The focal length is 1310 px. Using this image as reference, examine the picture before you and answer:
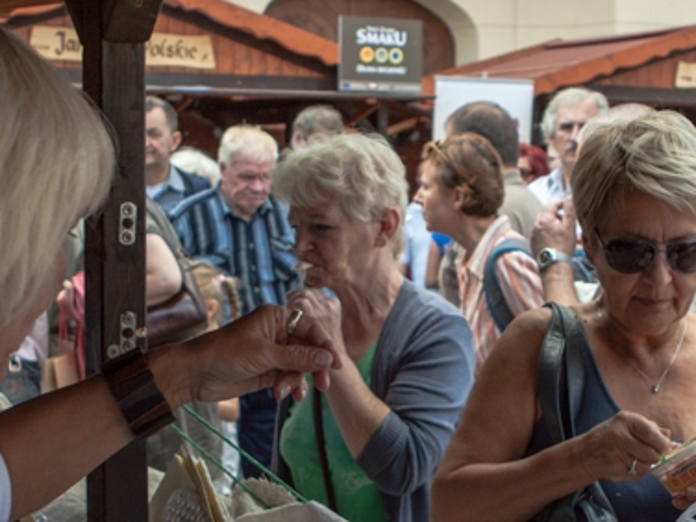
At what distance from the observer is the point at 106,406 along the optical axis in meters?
1.88

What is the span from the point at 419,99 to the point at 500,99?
2406 millimetres

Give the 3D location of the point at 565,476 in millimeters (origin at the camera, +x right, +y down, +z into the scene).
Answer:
(374, 372, 2222)

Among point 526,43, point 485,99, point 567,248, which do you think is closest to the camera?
point 567,248

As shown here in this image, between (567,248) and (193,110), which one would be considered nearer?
(567,248)

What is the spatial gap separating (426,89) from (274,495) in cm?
790

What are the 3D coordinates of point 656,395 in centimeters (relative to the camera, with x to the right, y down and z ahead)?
(59, 26, 247)

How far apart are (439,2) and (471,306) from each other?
1461 cm

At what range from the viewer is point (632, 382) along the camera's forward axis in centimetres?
247

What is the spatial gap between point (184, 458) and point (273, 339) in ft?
2.46

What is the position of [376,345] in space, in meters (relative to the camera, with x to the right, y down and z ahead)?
(0.07, 0.21, 3.26)

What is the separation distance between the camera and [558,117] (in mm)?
6277

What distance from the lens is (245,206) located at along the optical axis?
623 centimetres

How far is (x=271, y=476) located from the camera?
10.2 ft

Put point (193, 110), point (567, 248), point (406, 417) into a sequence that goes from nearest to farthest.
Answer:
point (406, 417), point (567, 248), point (193, 110)

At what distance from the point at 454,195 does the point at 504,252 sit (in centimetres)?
44

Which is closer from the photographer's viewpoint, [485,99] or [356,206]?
[356,206]

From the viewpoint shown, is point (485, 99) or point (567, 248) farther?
point (485, 99)

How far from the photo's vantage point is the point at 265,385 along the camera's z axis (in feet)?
6.85

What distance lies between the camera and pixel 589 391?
243 cm

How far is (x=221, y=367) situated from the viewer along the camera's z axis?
6.50ft

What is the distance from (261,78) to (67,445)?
8501 millimetres

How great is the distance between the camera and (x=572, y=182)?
258 centimetres
